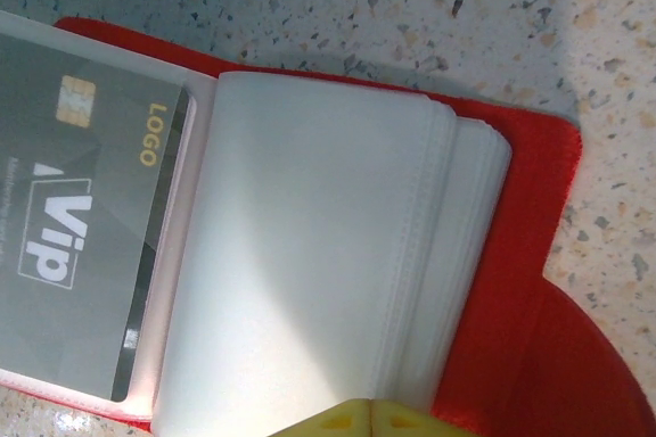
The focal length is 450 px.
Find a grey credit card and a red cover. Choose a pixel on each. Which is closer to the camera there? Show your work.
Grey credit card: pixel (89, 129), depth ~ 10.6 cm
Red cover: pixel (535, 379), depth ~ 8.2 cm
Compare the depths: 8.2 < 10.6
Answer: red cover
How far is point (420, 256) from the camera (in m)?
0.09
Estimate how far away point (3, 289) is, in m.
0.11
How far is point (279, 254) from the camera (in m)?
0.09
